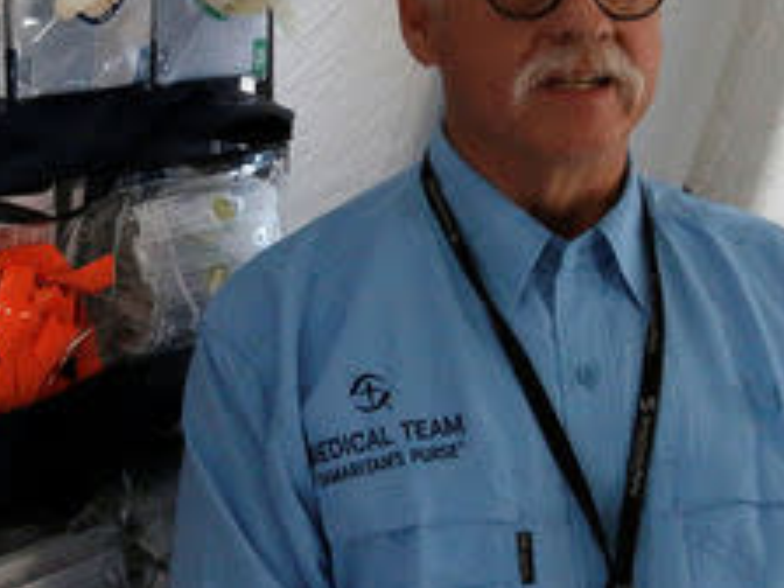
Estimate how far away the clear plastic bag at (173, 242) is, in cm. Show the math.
Endpoints: (60, 241), (287, 171)
Actual size: about 23.5 cm
Apparent size = sqrt((287 - 60)^2 + (241 - 171)^2) = 238 px
Focal length: about 1040 px
Depth = focal length * actual size / apparent size = 1040 * 23.5 / 238 = 102.7 cm
